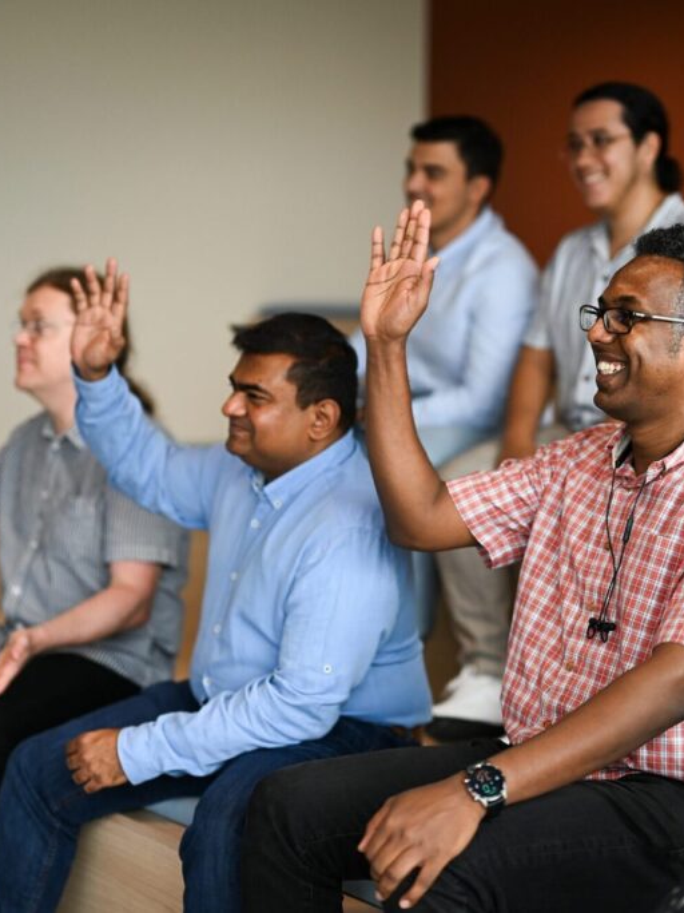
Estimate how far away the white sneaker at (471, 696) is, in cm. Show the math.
Edge pixels: (432, 707), (500, 707)
Actual size across the line of sight ≈ 13.7 cm
Size in the image = 500 - 432 = 68 px
Focal length ≈ 1500 px
Distance from the camera = focal length · actual size / size in the image = 1500 · 13.7 / 68 = 302.2 cm
